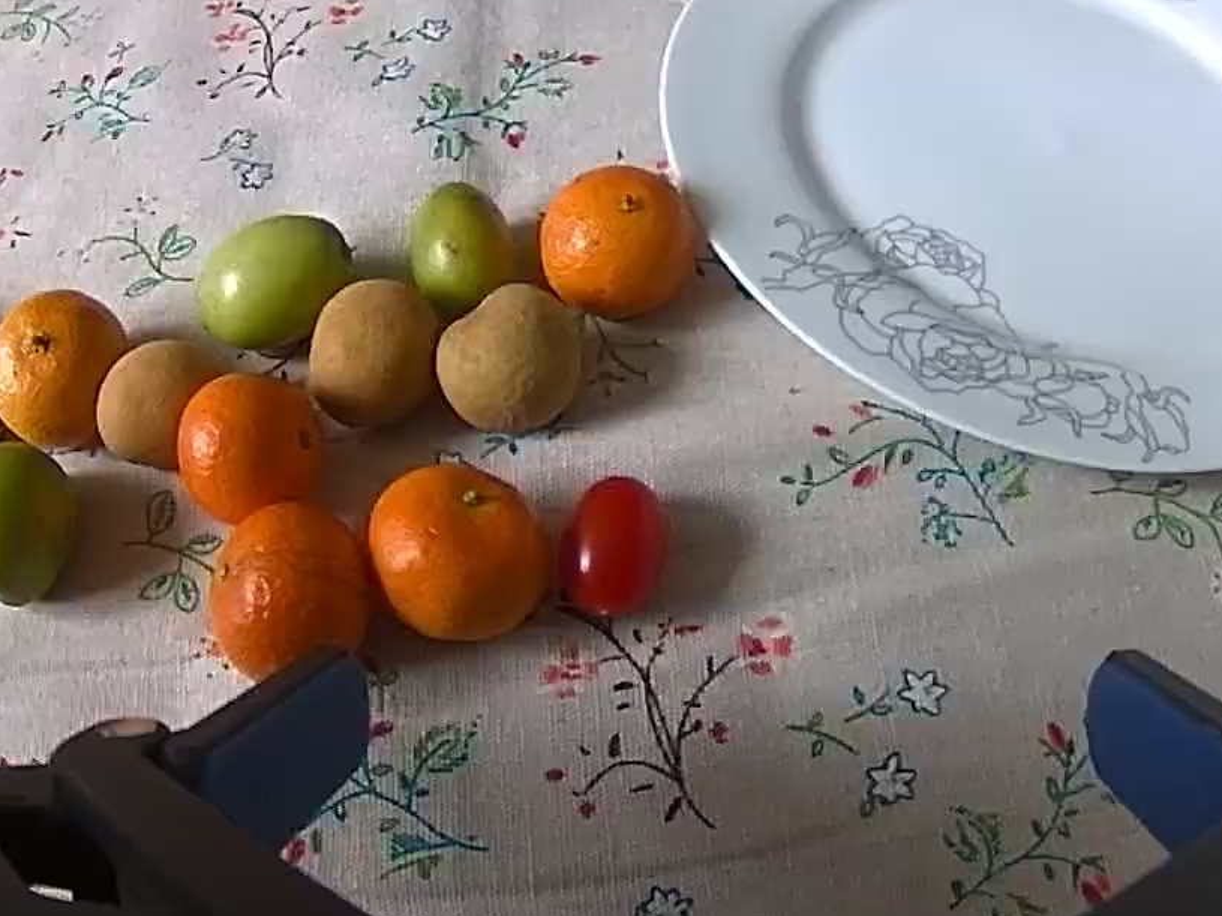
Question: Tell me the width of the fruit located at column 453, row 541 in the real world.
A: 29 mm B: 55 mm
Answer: A: 29 mm

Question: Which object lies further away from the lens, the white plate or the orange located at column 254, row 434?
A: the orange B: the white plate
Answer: B: the white plate

